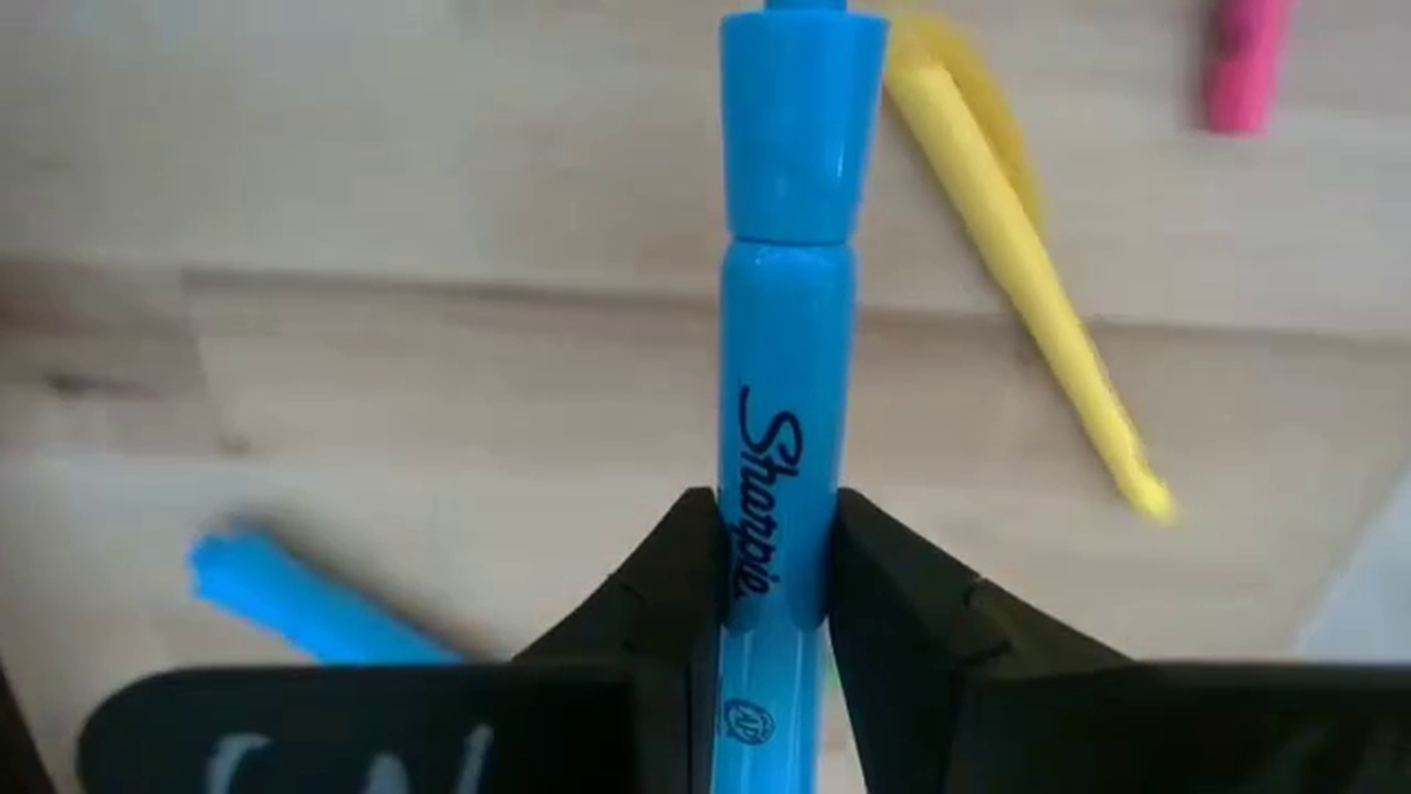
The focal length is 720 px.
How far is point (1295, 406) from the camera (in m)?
0.177
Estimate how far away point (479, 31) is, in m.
0.133
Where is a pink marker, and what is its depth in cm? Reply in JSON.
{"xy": [1237, 73], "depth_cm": 13.8}
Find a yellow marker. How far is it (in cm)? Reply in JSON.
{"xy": [957, 120], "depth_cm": 13.6}
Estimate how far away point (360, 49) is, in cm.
13.3
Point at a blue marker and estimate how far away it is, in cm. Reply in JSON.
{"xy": [801, 51], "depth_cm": 7.3}
